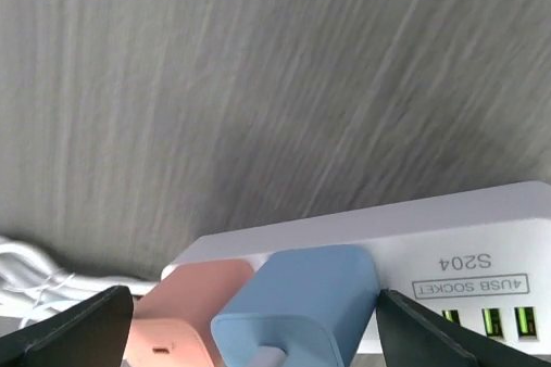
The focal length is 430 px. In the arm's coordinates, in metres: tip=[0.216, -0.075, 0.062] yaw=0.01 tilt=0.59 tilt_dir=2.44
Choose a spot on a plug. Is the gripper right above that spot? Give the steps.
Plug: pixel (170, 346)
Going straight down, the gripper lands at: (252, 295)
Error right in the picture ~ -0.019 m
Error up in the picture ~ -0.014 m
Picture right, in the arm's axes = (cos(yaw), sin(yaw)) = (cos(0.01), sin(0.01)) = (1.000, 0.010)
Picture up, in the arm's axes = (-sin(yaw), cos(yaw)) = (-0.010, 1.000)
Move = error right * picture right + error up * picture up = -0.019 * (1.000, 0.010) + (-0.014) * (-0.010, 1.000) = (-0.019, -0.014) m
Target = tip + move = (0.216, -0.075) + (-0.019, -0.014) = (0.197, -0.089) m
Length of the move = sqrt((-0.019)**2 + (-0.014)**2) = 0.024 m
Lined up (within 0.02 m)? 0.024 >= 0.02, so no
